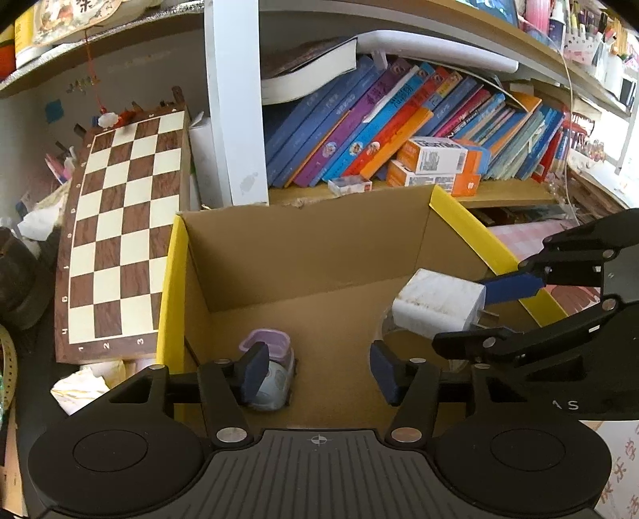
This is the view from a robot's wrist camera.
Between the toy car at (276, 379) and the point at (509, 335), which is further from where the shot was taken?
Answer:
the toy car at (276, 379)
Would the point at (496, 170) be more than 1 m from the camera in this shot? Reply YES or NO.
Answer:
NO
